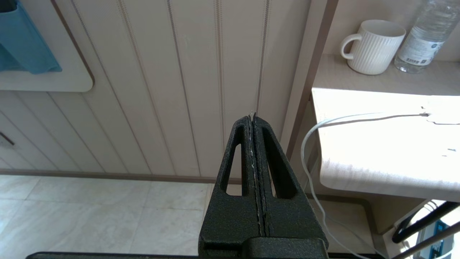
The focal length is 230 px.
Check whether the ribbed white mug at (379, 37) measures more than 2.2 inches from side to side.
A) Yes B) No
A) Yes
